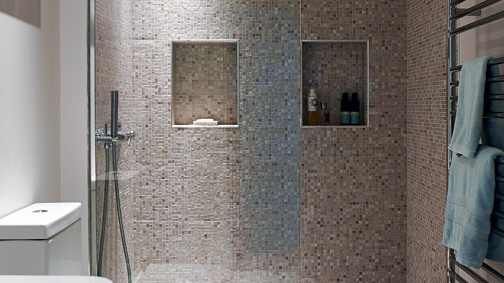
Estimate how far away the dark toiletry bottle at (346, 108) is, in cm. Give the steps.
Edge pixels: (345, 92), (345, 124)
Real span ≈ 17.9 cm
Apparent span = 124 - 92 = 32 px
Focal length ≈ 550 px
Distance = focal length × real span / apparent span = 550 × 17.9 / 32 = 307.7 cm
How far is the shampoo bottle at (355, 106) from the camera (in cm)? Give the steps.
Edge pixels: (355, 92), (355, 124)
Real span ≈ 17.7 cm
Apparent span = 124 - 92 = 32 px
Distance = focal length × real span / apparent span = 550 × 17.7 / 32 = 304.2 cm
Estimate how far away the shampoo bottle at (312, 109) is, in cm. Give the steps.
Edge pixels: (312, 87), (312, 125)
Real span ≈ 20.5 cm
Apparent span = 125 - 87 = 38 px
Distance = focal length × real span / apparent span = 550 × 20.5 / 38 = 296.7 cm
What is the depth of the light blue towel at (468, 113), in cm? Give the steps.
Edge pixels: (479, 57), (463, 155)
Real span ≈ 32.9 cm
Apparent span = √((479 - 463)² + (155 - 57)²) = 99 px
Distance = focal length × real span / apparent span = 550 × 32.9 / 99 = 182.8 cm
